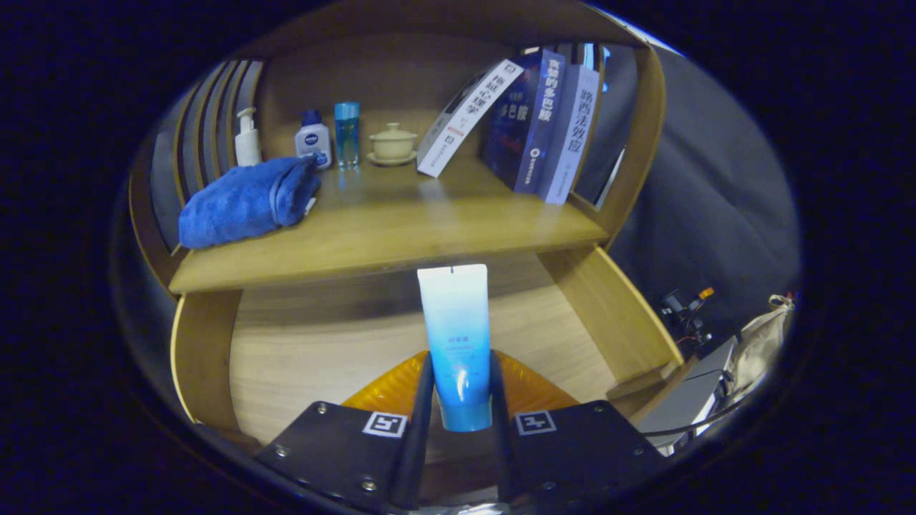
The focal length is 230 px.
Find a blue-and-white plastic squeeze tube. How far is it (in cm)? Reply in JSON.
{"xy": [455, 343], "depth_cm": 12.1}
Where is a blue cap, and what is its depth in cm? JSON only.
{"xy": [311, 117], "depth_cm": 23.8}
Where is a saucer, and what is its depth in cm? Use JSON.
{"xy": [392, 162], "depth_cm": 32.5}
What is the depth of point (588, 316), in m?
0.274
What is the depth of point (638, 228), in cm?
85.1
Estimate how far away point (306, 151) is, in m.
0.276
